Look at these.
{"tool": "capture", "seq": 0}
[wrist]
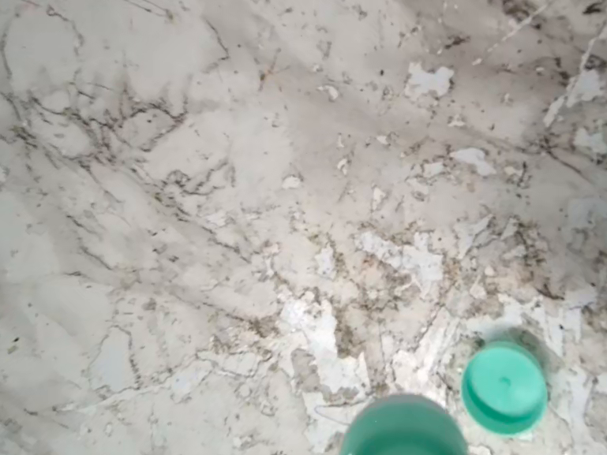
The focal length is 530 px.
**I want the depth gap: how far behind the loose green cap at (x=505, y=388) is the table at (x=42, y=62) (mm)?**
My estimate is 76 mm.

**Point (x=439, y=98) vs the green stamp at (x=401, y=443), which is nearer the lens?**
The green stamp at (x=401, y=443) is closest.

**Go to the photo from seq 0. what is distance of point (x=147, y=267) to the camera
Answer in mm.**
About 224 mm.

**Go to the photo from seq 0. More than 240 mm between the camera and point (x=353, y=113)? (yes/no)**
No.

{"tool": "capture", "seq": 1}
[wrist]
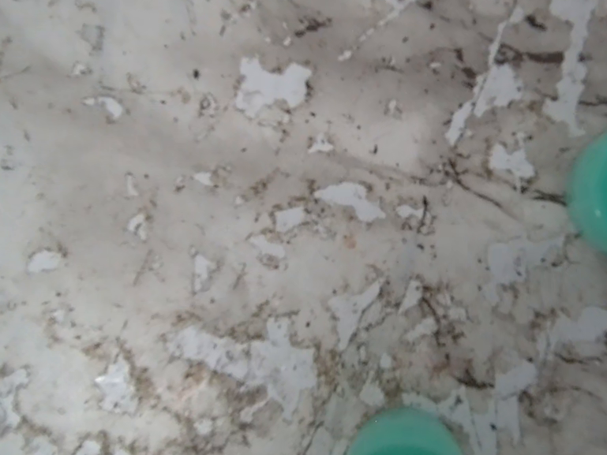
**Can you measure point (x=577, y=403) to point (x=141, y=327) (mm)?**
Best guess: 95 mm.

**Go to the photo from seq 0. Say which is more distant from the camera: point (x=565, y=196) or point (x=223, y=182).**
That would be point (x=223, y=182).

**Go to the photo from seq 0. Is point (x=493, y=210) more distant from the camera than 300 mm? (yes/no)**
No.

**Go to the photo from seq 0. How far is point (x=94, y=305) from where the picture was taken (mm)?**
240 mm or so.

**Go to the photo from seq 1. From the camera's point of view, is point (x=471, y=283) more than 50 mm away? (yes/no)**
Yes.

